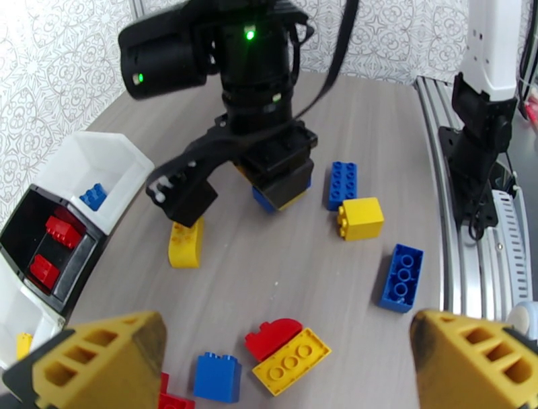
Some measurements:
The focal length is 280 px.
(1) Which way should the gripper drift, right or left, to bump into the yellow brick seen at (x=361, y=219)?
a: left b: right
Solution: b
(2) Of right or left, which half of the picture lacks the yellow brick seen at (x=361, y=219)?
a: left b: right
Solution: a
(3) Would telling the robot to swing its gripper rightward in the camera frame send it away from it or toward it, with respect to the blue brick seen at (x=404, y=273)?
a: away from it b: toward it
Solution: b
